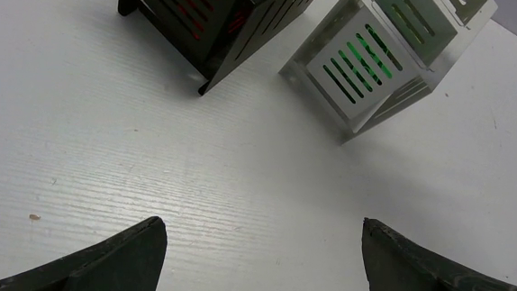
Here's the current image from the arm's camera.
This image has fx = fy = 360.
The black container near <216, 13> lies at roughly 267 mm from the camera.
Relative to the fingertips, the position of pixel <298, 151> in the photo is higher.
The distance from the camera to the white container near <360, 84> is 342 mm.
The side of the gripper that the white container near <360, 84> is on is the right.
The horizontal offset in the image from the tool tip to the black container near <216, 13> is 40 mm to the left.
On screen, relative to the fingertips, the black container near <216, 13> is higher.
